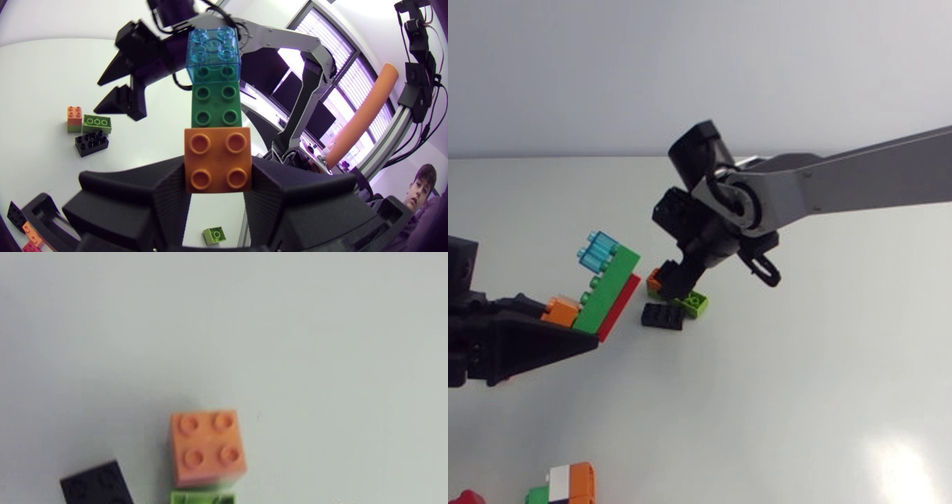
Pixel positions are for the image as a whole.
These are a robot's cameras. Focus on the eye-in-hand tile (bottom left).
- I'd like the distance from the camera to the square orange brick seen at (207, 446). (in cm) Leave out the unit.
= 15.9
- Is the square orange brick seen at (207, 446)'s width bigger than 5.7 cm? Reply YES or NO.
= NO
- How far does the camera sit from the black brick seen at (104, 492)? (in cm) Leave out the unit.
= 15.9
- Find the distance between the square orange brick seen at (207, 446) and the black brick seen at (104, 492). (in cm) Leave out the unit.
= 5.5
